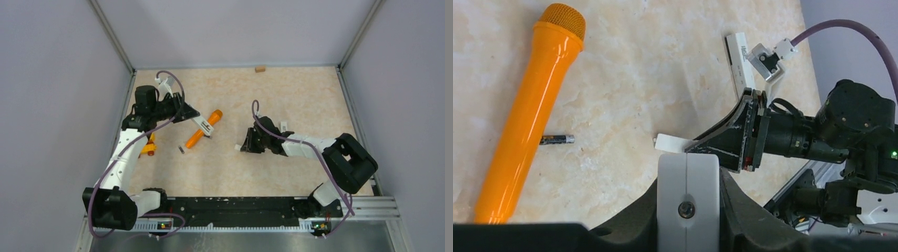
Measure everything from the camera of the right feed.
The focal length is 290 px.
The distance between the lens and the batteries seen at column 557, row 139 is 322mm.
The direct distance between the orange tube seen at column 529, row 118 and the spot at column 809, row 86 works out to 672mm.
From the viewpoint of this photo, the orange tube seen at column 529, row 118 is 284mm away.
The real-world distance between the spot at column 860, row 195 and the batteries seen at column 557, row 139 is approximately 520mm.
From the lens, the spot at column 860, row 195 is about 513mm away.
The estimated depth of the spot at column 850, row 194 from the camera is 526mm.
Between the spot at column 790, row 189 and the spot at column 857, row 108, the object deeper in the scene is the spot at column 790, row 189.
